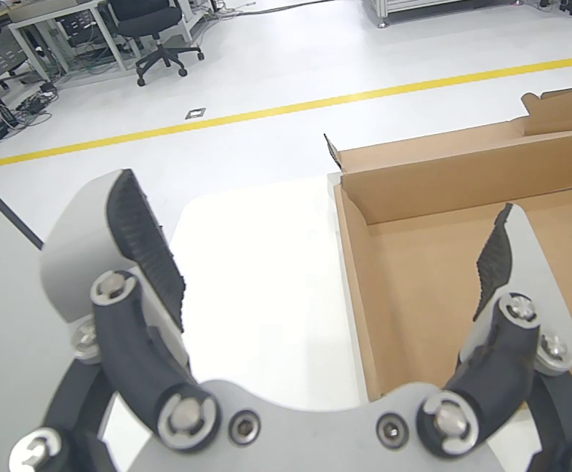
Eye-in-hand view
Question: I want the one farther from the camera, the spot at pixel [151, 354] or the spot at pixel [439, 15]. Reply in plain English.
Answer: Ranking the spot at pixel [151, 354] and the spot at pixel [439, 15] by depth, the farther comes out as the spot at pixel [439, 15].

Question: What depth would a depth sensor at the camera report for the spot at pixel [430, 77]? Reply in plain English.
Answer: The spot at pixel [430, 77] is at a depth of 1.94 m.

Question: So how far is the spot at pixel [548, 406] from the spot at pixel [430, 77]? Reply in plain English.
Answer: The spot at pixel [548, 406] and the spot at pixel [430, 77] sit about 2.27 m from each other.

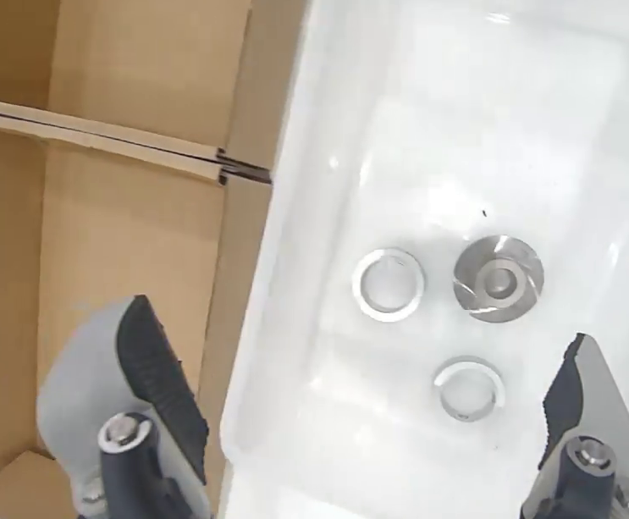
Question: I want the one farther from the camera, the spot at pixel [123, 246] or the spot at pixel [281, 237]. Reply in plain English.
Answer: Ranking the spot at pixel [123, 246] and the spot at pixel [281, 237] by depth, the farther comes out as the spot at pixel [123, 246].

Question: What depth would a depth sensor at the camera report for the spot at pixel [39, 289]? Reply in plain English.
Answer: The spot at pixel [39, 289] is at a depth of 0.38 m.

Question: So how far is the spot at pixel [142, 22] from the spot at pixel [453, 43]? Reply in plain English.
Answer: The spot at pixel [142, 22] and the spot at pixel [453, 43] sit about 0.23 m from each other.

